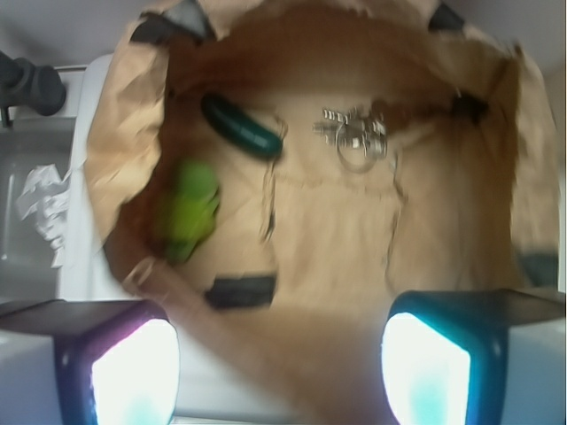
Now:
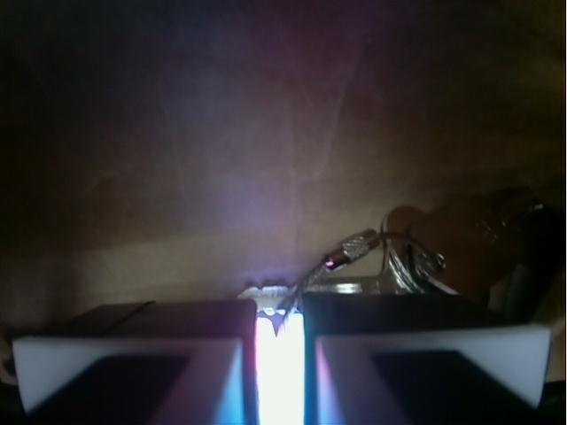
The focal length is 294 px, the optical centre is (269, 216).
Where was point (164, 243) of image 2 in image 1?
[308, 97]
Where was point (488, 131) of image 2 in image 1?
[410, 75]
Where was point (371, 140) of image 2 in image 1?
[370, 74]
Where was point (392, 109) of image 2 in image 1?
[375, 66]
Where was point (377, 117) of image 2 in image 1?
[371, 68]
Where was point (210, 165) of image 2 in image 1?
[324, 76]
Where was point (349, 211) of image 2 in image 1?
[362, 97]
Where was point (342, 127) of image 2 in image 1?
[361, 70]
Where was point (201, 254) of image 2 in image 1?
[317, 102]
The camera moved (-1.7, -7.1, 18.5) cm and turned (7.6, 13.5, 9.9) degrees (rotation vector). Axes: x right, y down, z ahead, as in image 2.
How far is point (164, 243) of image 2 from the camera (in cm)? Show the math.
Same point in image 1: (308, 97)
Lens distortion: small
Without the rotation = (308, 97) rotated by (-7.6, -13.5, -9.9) degrees = (221, 141)
Parallax in y = 141 - 243 = -102 px
Pixels from centre = 141 - 216 = -75 px
Depth = (focal length * move down - pixels from centre * move ahead) / parallax = (294 * (-7.1) - (-75) * 18.5) / (-102) = (-2087.4 - (-1387.5)) / (-102) = -699.9 / (-102) = 6.9 cm
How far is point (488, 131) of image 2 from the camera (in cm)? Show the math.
Same point in image 1: (410, 75)
Lens distortion: too large to triangulate
Estimated depth ≈ 6.8 cm
